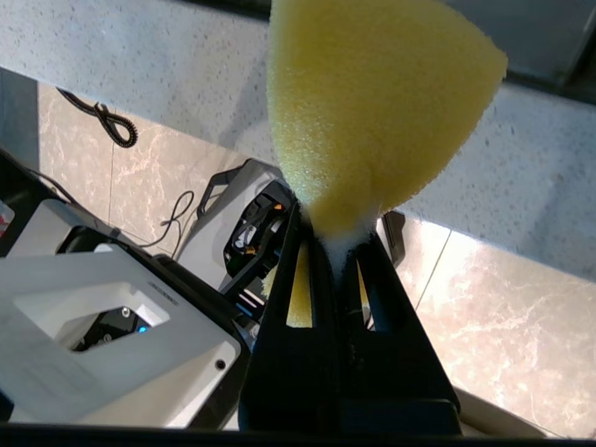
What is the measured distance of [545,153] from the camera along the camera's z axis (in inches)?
9.75

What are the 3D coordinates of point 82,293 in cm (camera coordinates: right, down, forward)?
(-18.1, 5.8, 33.1)

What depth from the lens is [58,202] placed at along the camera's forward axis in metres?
0.451

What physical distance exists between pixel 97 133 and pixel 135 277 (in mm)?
1281

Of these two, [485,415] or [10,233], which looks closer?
[10,233]

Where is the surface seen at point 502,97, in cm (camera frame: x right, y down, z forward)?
(12.5, -7.8, 24.7)

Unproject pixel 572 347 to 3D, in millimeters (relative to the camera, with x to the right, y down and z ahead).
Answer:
(735, 334, 1085)

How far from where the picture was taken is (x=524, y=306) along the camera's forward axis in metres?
1.097

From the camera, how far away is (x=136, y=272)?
16.60 inches

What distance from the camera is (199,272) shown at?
1.163 m

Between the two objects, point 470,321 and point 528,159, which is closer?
point 528,159

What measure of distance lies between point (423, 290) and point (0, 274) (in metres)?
1.086

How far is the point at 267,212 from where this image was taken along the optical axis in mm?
1062

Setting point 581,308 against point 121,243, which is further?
point 581,308

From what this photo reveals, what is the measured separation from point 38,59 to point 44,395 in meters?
0.323

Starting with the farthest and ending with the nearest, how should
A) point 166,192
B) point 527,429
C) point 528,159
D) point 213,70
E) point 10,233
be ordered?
point 166,192 > point 527,429 > point 10,233 > point 213,70 > point 528,159

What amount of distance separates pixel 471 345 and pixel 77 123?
5.140 ft

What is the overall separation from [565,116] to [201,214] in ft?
3.273

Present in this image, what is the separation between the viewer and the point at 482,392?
3.967 feet

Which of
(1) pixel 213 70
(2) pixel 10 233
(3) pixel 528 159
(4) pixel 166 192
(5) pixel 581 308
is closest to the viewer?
(3) pixel 528 159

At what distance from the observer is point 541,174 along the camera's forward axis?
25.2 centimetres

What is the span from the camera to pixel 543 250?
26.4cm

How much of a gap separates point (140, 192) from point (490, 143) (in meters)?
1.416
